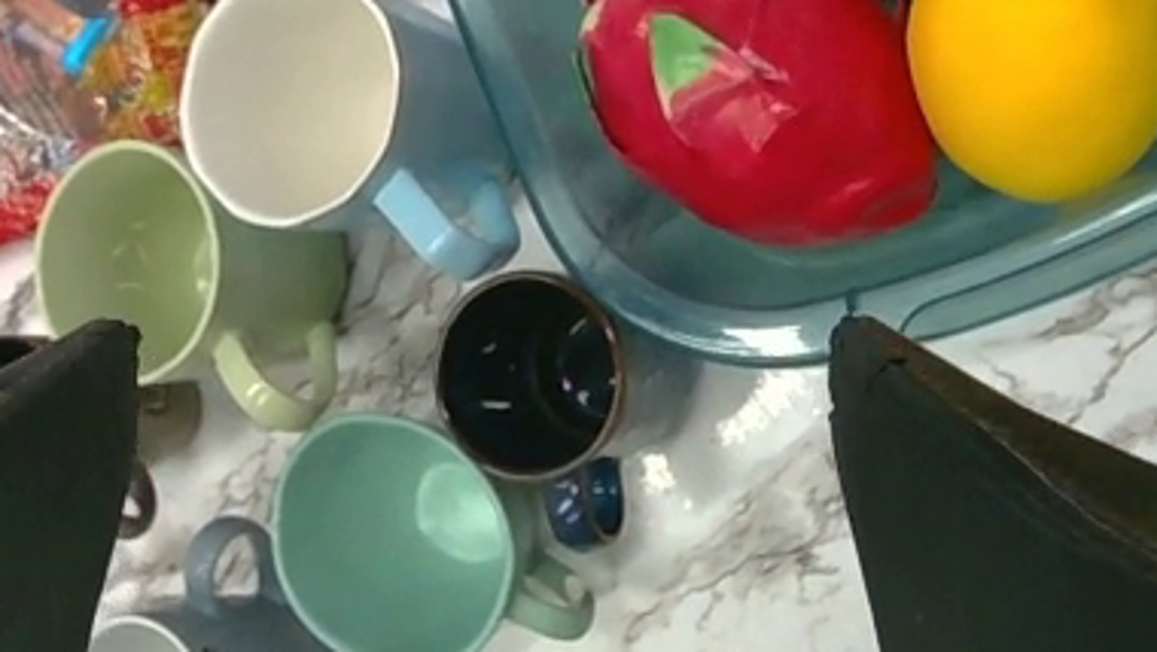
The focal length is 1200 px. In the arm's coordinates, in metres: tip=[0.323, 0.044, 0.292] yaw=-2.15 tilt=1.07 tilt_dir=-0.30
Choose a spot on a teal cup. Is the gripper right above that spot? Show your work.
Teal cup: at (409, 552)
Going straight down, the gripper lands at: (896, 351)
Gap right in the picture ≈ -0.181 m
Gap up in the picture ≈ -0.073 m
Picture right, in the arm's axes = (cos(yaw), sin(yaw)) = (cos(-2.15), sin(-2.15)) = (-0.547, -0.837)
Picture up, in the arm's axes = (-sin(yaw), cos(yaw)) = (0.837, -0.547)
Move = gap right * picture right + gap up * picture up = -0.181 * (-0.547, -0.837) + (-0.073) * (0.837, -0.547) = (0.038, 0.191) m
Target = tip + move = (0.323, 0.044) + (0.038, 0.191) = (0.361, 0.235) m
Length of the move = sqrt(0.038^2 + 0.191^2) = 0.195 m
Lined up (within 0.02 m)? 0.195 >= 0.02, so no
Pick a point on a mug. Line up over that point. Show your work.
Mug: at (333, 105)
Going straight down, the gripper lands at: (896, 351)
Gap right in the picture ≈ -0.163 m
Gap up in the picture ≈ 0.083 m
Picture right, in the arm's axes = (cos(yaw), sin(yaw)) = (cos(-2.15), sin(-2.15)) = (-0.547, -0.837)
Picture up, in the arm's axes = (-sin(yaw), cos(yaw)) = (0.837, -0.547)
Move = gap right * picture right + gap up * picture up = -0.163 * (-0.547, -0.837) + 0.083 * (0.837, -0.547) = (0.159, 0.091) m
Target = tip + move = (0.323, 0.044) + (0.159, 0.091) = (0.482, 0.135) m
Length of the move = sqrt(0.159^2 + 0.091^2) = 0.183 m
Lined up to begin with (within 0.02 m)? 0.183 >= 0.02, so no
